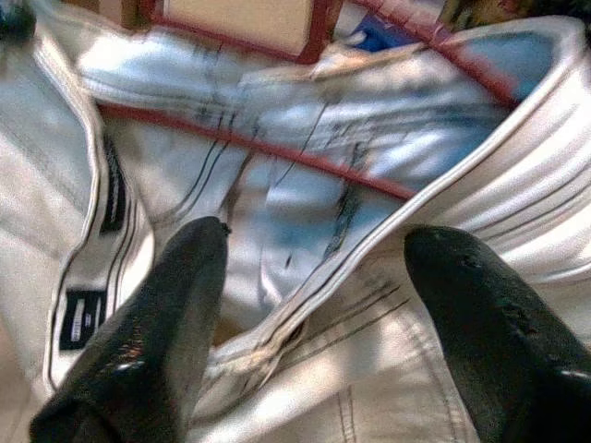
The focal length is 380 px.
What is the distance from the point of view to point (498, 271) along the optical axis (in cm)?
7.4

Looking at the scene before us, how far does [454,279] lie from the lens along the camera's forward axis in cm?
8.0

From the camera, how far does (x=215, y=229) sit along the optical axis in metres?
0.097

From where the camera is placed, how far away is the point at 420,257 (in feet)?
0.312

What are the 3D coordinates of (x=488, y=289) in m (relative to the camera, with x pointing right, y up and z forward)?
(0.036, -0.013, 0.070)

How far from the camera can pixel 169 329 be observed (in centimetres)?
6.1

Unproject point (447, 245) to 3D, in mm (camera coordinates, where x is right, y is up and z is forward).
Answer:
(36, -7, 88)

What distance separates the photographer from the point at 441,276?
0.277 feet

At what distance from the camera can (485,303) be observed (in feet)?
0.227

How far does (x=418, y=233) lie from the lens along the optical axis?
3.96 inches

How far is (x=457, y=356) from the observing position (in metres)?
0.076

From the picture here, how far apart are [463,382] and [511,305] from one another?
2.0cm

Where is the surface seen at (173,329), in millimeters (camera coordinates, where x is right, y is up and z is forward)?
(-20, -19, 62)
